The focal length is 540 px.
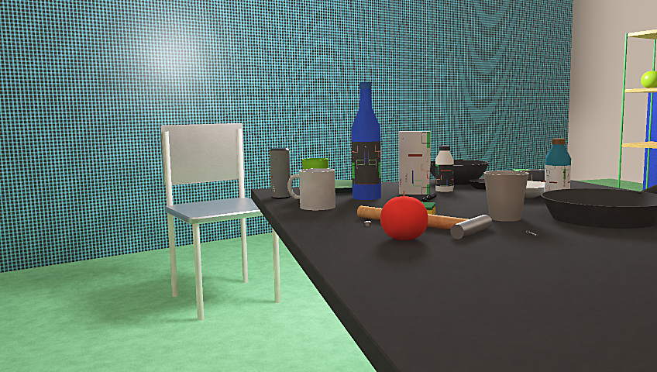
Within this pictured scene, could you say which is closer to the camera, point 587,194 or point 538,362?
point 538,362

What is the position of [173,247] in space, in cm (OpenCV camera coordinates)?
(-76.2, 30.4, 268.2)

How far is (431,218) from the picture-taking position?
1040mm

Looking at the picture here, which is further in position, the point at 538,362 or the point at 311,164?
the point at 311,164

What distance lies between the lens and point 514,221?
3.604 ft

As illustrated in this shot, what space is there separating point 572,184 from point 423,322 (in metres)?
1.22

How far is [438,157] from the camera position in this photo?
1521mm

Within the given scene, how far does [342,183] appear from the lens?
5.444 feet

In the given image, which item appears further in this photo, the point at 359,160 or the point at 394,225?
the point at 359,160

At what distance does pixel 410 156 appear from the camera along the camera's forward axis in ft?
4.81

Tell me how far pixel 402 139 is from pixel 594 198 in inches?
19.42

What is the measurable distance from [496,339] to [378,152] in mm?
899

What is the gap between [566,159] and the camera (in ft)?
4.16

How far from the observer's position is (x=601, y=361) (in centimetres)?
48.4

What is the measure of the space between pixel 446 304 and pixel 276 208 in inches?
28.87

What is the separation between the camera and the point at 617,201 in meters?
1.18

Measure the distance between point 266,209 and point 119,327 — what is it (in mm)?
1376

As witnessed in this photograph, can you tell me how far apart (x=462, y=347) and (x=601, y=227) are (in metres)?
0.64

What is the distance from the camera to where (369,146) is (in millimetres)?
1387

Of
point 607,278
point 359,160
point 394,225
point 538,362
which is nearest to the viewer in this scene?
point 538,362

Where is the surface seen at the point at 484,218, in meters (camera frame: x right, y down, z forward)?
(0.290, 0.061, 1.012)

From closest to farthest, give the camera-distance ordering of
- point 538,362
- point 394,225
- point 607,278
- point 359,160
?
1. point 538,362
2. point 607,278
3. point 394,225
4. point 359,160

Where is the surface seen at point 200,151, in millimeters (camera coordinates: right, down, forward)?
(-640, -172, 2717)
